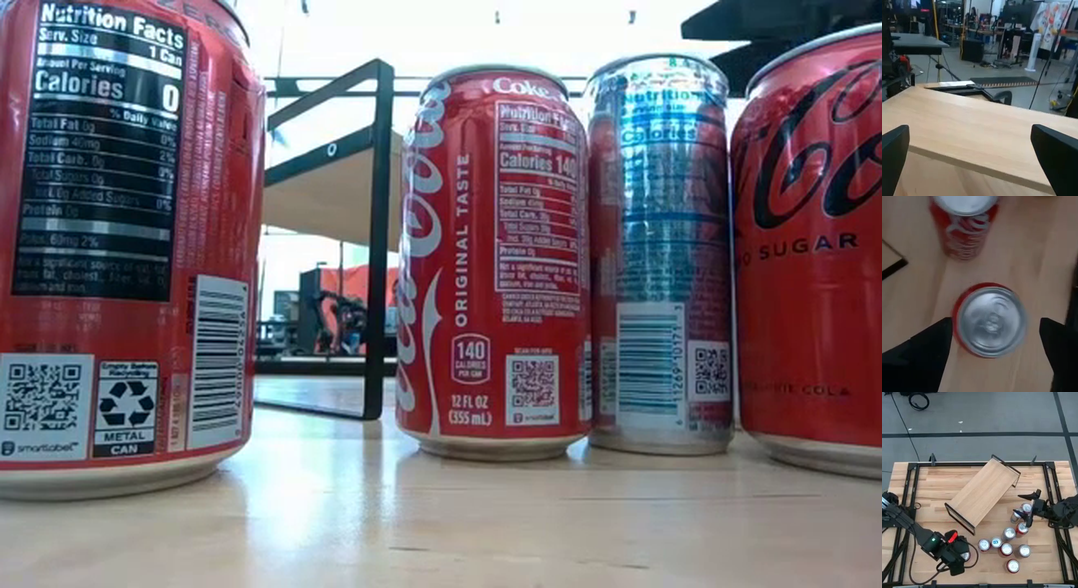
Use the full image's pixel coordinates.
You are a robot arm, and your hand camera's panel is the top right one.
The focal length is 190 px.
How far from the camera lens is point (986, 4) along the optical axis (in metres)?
4.777

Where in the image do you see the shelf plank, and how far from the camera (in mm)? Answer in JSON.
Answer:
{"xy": [985, 132], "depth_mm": 299}

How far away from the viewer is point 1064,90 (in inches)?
135.64

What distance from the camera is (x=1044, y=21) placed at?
5.022m

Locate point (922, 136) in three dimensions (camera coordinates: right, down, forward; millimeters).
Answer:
(-84, 56, 266)

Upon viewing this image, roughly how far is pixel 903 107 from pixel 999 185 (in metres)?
0.250

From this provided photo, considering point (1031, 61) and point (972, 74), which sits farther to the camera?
point (1031, 61)

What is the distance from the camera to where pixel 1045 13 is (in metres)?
4.982

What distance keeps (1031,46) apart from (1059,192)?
493.0 cm

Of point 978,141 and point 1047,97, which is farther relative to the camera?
point 1047,97

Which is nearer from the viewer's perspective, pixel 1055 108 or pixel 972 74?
pixel 1055 108

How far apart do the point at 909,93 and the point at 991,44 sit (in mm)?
4885

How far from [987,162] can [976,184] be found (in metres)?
0.175

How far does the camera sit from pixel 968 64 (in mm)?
4538

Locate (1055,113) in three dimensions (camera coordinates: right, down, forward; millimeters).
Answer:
(995, 214, 2667)

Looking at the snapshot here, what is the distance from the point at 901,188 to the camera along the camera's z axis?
342 mm

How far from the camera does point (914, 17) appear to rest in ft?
3.538

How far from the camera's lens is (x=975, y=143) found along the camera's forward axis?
0.891 feet
